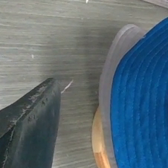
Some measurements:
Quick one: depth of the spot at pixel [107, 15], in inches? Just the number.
17.6
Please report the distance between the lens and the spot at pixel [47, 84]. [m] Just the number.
0.140
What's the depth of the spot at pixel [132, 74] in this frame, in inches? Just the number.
11.0
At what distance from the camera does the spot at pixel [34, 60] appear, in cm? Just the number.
38.9
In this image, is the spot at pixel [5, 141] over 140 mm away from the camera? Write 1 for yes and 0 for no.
0
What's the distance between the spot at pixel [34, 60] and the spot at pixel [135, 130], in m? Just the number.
0.167
